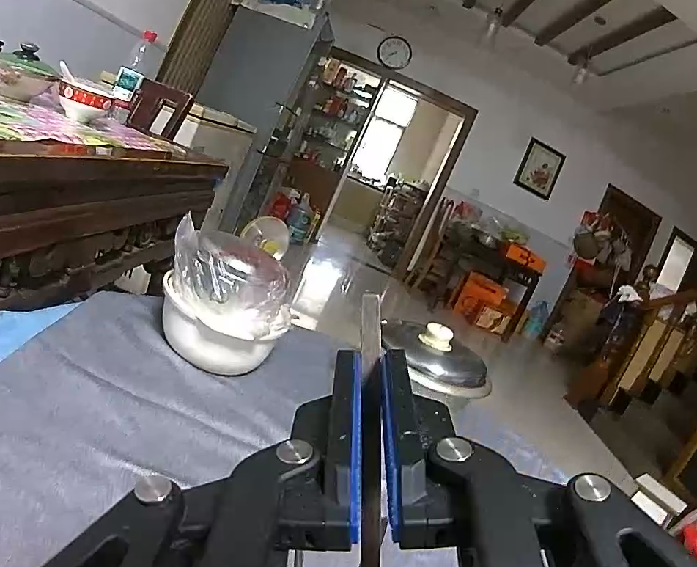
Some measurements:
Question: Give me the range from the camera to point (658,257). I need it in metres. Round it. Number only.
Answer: 4.9

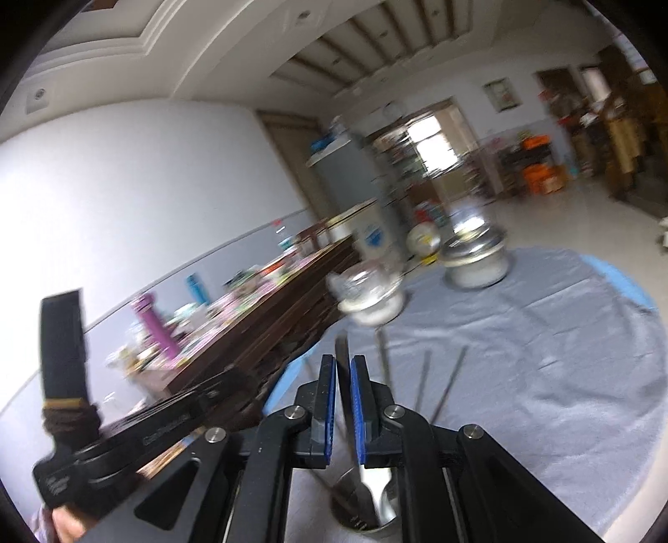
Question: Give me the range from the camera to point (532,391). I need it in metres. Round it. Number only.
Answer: 0.3

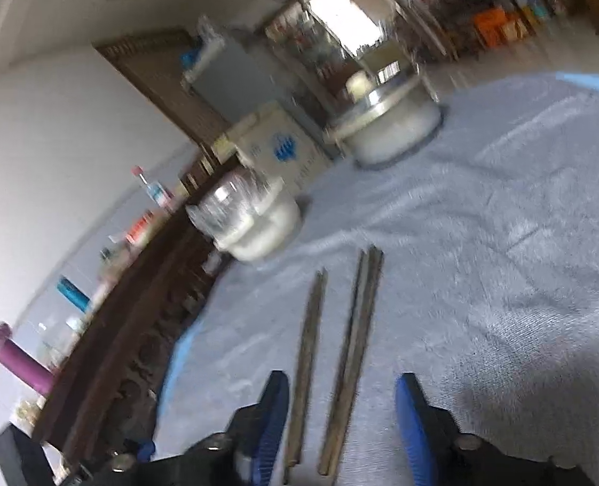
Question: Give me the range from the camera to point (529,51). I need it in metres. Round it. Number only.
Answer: 2.2

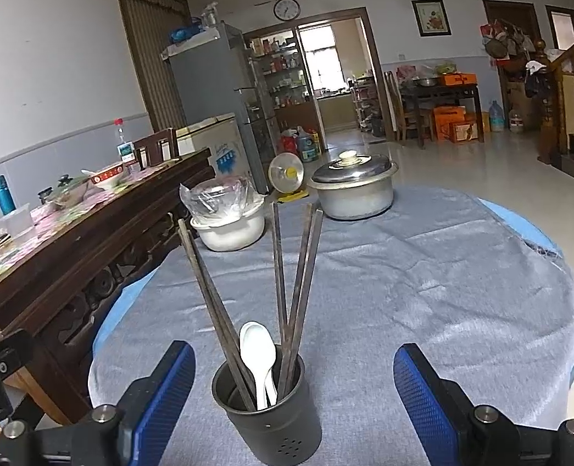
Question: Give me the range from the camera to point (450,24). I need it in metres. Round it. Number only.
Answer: 3.9

